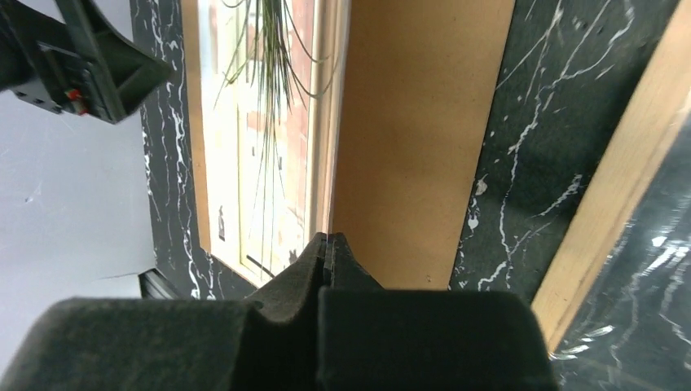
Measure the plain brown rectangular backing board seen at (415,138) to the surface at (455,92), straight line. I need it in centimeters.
3.6 cm
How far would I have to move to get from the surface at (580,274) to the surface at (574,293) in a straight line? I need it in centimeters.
1.1 cm
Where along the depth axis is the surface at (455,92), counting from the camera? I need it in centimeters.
19.6 cm
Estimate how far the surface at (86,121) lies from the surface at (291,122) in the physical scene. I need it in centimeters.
33.8 cm
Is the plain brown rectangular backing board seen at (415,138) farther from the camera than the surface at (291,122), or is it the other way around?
The surface at (291,122)
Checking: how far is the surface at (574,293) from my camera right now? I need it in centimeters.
16.5 cm
